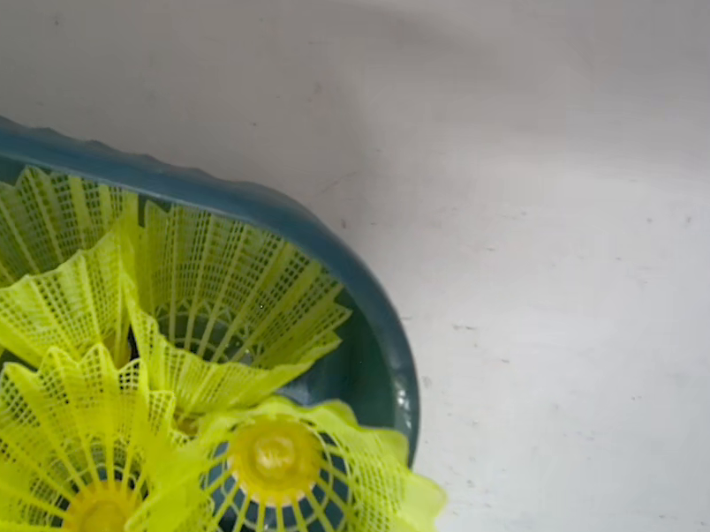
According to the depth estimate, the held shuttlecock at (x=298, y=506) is 162 millimetres from the camera.
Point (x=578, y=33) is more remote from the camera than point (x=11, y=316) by 43 millimetres.
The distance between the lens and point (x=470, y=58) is 177 millimetres.
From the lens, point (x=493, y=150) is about 186 millimetres away.
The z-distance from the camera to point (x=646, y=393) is 214 millimetres.
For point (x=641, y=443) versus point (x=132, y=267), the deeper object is point (x=641, y=443).
